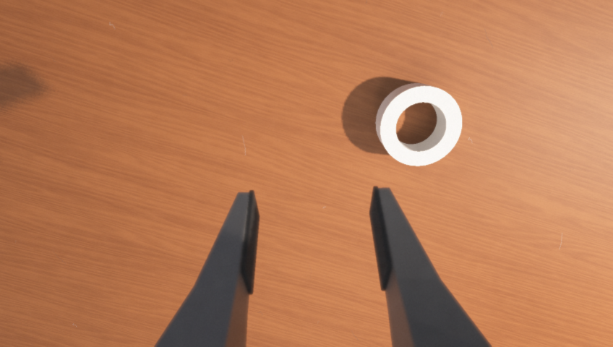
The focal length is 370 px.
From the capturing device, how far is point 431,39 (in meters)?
0.23

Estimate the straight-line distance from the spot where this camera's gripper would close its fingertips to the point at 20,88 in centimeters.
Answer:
24.0

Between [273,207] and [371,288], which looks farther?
[371,288]

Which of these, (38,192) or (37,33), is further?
(38,192)

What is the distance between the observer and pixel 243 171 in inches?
10.44

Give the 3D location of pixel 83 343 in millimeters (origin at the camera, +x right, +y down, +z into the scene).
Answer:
(-194, 147, 320)

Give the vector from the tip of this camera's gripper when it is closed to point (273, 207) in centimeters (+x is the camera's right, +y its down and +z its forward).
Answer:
(-2.7, 1.6, 14.9)

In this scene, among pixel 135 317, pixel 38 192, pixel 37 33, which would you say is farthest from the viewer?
pixel 135 317

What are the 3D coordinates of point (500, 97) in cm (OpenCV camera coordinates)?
(12.9, -5.1, 24.5)

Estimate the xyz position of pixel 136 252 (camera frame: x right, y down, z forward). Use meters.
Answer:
(-0.134, 0.062, 0.289)

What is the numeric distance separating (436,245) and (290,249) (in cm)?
11.2

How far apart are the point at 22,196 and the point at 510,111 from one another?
0.36m

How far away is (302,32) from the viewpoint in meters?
0.23

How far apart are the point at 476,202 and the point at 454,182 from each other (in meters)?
0.02

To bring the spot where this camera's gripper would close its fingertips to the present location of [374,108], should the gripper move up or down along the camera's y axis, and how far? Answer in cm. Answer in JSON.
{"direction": "up", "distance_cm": 5.3}

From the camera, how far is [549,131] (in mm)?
252

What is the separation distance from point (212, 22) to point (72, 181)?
6.11 inches

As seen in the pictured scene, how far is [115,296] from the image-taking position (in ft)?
0.99

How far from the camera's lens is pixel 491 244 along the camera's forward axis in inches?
11.08

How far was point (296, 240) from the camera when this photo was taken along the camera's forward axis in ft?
0.93

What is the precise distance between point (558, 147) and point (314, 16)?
0.19 meters

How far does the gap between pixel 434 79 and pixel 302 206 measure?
127mm

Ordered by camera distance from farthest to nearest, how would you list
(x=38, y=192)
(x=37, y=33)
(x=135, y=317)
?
1. (x=135, y=317)
2. (x=38, y=192)
3. (x=37, y=33)

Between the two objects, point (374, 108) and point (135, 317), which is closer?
point (374, 108)

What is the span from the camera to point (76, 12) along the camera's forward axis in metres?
0.23

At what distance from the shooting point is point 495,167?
261 mm

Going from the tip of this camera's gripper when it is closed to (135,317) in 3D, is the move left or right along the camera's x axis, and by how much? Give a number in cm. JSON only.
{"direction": "left", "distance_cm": 14.7}
